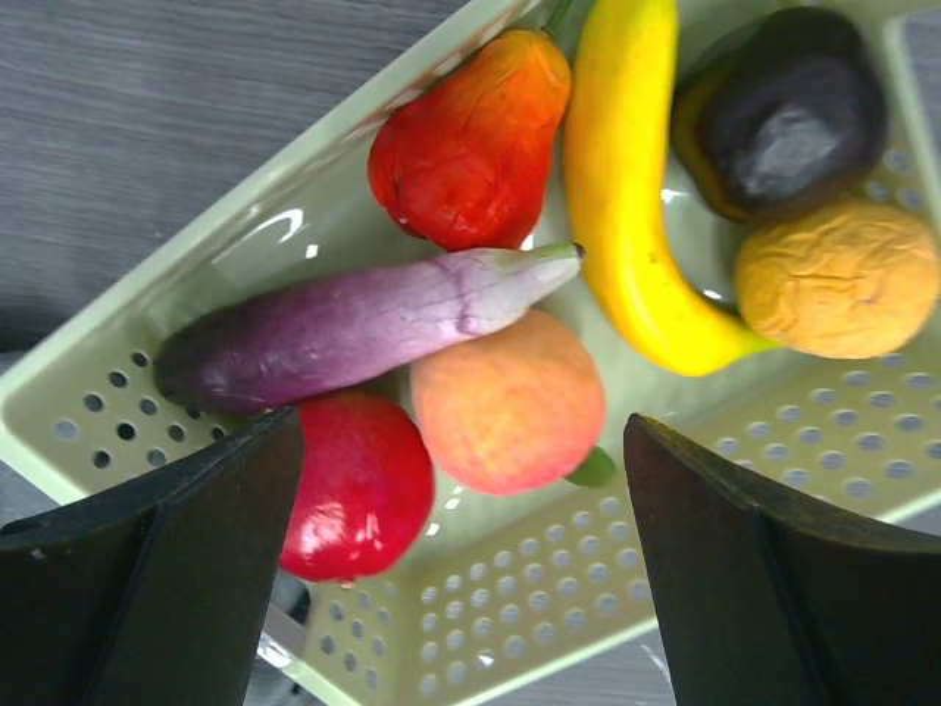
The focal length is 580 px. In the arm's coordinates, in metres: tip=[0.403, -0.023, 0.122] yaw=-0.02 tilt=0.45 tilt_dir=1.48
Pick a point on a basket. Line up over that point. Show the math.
Basket: pixel (515, 587)
Going straight down, the gripper lands at: (459, 347)
Error right in the picture ≈ 0.027 m
Error up in the picture ≈ -0.129 m
Picture right, in the arm's axes = (cos(yaw), sin(yaw)) = (cos(-0.02), sin(-0.02)) = (1.000, -0.020)
Picture up, in the arm's axes = (-sin(yaw), cos(yaw)) = (0.020, 1.000)
Move = error right * picture right + error up * picture up = 0.027 * (1.000, -0.020) + (-0.129) * (0.020, 1.000) = (0.024, -0.130) m
Goal = tip + move = (0.403, -0.023) + (0.024, -0.130) = (0.427, -0.153) m
Length of the move = sqrt(0.024^2 + (-0.130)^2) = 0.132 m
Lined up to begin with (within 0.02 m)? 0.132 >= 0.02, so no
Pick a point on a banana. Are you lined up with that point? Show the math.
Banana: pixel (615, 140)
Going straight down, the gripper lands at: (459, 347)
Error right in the picture ≈ 0.049 m
Error up in the picture ≈ 0.065 m
Picture right, in the arm's axes = (cos(yaw), sin(yaw)) = (cos(-0.02), sin(-0.02)) = (1.000, -0.020)
Picture up, in the arm's axes = (-sin(yaw), cos(yaw)) = (0.020, 1.000)
Move = error right * picture right + error up * picture up = 0.049 * (1.000, -0.020) + 0.065 * (0.020, 1.000) = (0.050, 0.064) m
Goal = tip + move = (0.403, -0.023) + (0.050, 0.064) = (0.453, 0.041) m
Length of the move = sqrt(0.050^2 + 0.064^2) = 0.081 m
Lined up (within 0.02 m)? 0.081 >= 0.02, so no
